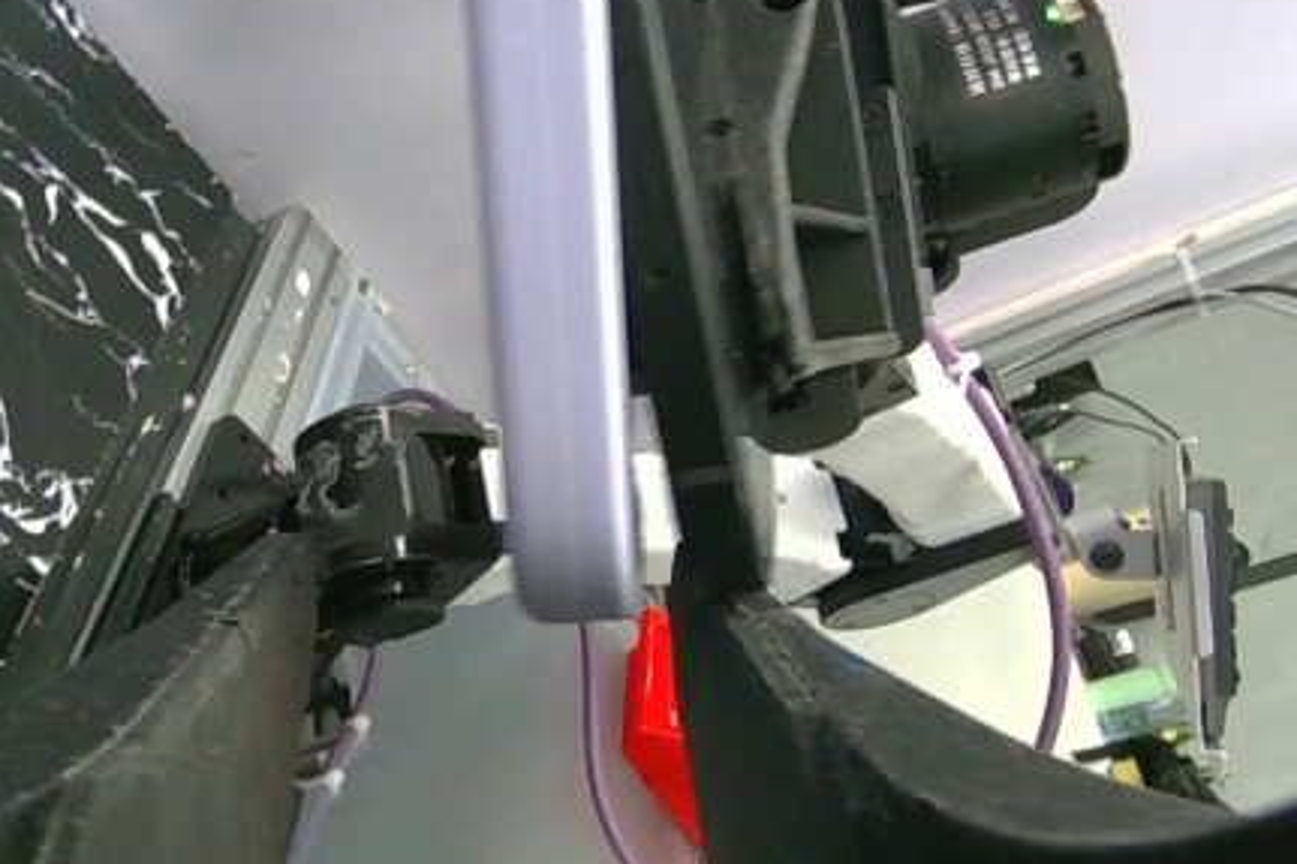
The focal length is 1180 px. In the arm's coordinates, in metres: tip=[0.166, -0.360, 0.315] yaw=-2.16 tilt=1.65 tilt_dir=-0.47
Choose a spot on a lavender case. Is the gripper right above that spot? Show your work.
Lavender case: at (540, 142)
Where the gripper would land: left of the image
Gap right in the image ~ -0.050 m (measured parallel to the ground, though from here the point appears right of the landing spot)
Gap up in the image ~ -0.007 m
Image right, in the arm's axes = (cos(yaw), sin(yaw)) = (cos(-2.16), sin(-2.16)) = (-0.556, -0.831)
Image up, in the arm's axes = (-sin(yaw), cos(yaw)) = (0.831, -0.556)
Move = gap right * image right + gap up * image up = -0.050 * (-0.556, -0.831) + (-0.007) * (0.831, -0.556) = (0.022, 0.045) m
Target = tip + move = (0.166, -0.360) + (0.022, 0.045) = (0.188, -0.315) m
Length of the move = sqrt(0.022**2 + 0.045**2) = 0.050 m
Lined up (within 0.02 m)? 0.050 >= 0.02, so no
